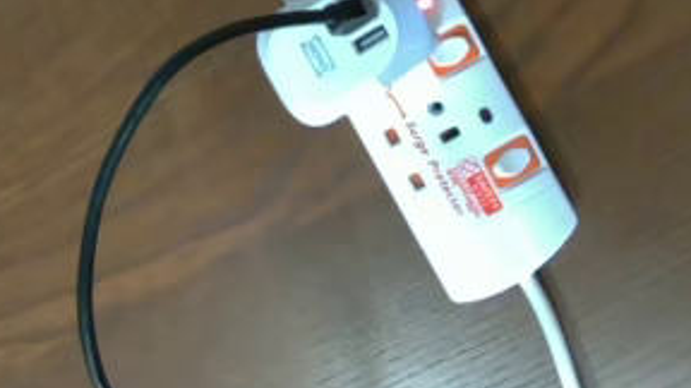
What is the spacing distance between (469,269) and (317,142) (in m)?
0.09

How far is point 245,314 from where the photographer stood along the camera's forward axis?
1.307ft

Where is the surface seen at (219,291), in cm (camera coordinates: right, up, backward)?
(-6.5, -5.0, -39.9)

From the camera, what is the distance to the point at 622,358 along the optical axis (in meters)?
0.37

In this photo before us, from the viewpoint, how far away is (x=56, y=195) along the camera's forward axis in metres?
0.41

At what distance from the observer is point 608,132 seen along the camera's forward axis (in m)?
0.35

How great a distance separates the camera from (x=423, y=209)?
1.131ft

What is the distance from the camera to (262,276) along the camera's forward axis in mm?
393

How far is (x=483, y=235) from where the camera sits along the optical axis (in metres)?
0.34

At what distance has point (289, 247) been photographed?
388 mm

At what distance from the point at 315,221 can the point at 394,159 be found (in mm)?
61

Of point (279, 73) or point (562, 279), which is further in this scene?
point (562, 279)

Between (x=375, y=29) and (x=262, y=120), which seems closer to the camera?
(x=375, y=29)

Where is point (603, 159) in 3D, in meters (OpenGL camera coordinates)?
(0.115, 0.016, -0.351)

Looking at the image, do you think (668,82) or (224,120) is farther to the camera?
(224,120)

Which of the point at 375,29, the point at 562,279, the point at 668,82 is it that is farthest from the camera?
the point at 562,279

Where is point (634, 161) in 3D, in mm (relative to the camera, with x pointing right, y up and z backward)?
(128, 15, -349)

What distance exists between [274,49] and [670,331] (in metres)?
0.22

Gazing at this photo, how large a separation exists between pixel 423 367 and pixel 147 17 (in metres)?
0.22

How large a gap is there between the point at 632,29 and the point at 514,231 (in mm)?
102

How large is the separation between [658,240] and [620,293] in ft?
0.10

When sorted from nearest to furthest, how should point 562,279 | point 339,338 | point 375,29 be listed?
point 375,29, point 562,279, point 339,338

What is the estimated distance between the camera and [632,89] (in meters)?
0.34
